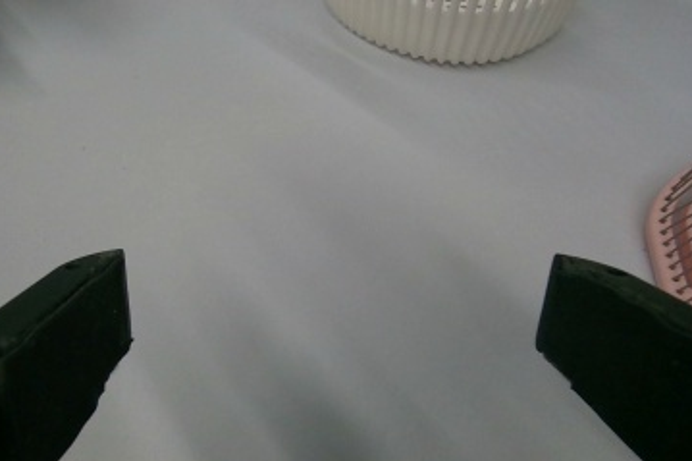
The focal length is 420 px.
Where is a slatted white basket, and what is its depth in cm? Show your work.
Pixel: (446, 31)
Edges: (355, 31), (556, 31)
Span in pixels = 556 - 355 = 201 px
Physical span: about 10.7 cm
Distance from the camera = focal length * physical span / span in pixels = 420 * 10.7 / 201 = 22.4 cm
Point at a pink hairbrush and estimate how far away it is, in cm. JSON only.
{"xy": [673, 224], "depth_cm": 15.4}
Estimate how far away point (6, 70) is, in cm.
26.7
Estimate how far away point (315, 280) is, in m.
0.163
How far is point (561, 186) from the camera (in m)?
0.178
